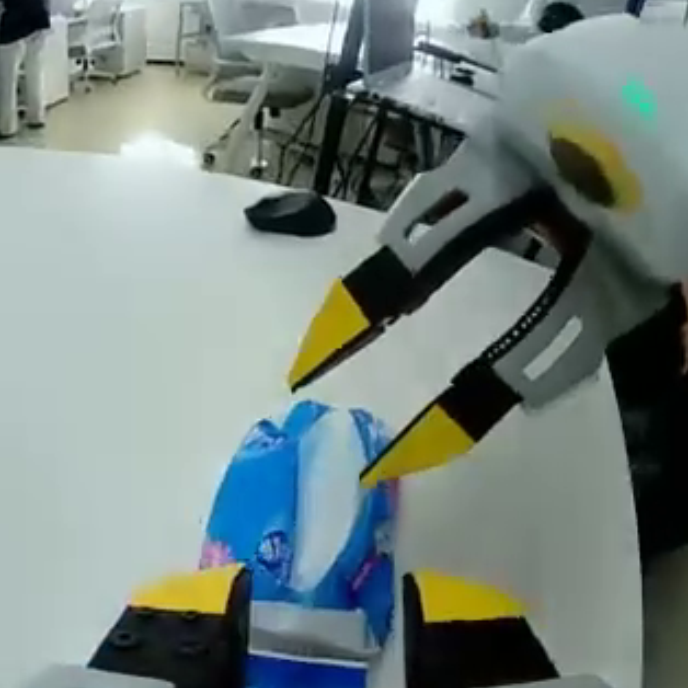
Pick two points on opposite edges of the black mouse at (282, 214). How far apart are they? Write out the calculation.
Real span ≈ 9.8 cm
Opposite edges: (244, 214), (334, 214)
Span in pixels = 334 - 244 = 90 px
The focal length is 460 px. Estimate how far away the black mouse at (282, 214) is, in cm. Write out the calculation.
Distance = focal length · real span / span in pixels = 460 · 9.8 / 90 = 50.1 cm
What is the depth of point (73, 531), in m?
0.234
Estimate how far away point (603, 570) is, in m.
0.266
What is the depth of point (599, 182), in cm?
9.4
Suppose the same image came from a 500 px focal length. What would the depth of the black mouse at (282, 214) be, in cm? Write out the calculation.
Distance = focal length · real span / span in pixels = 500 · 9.8 / 90 = 54.4 cm
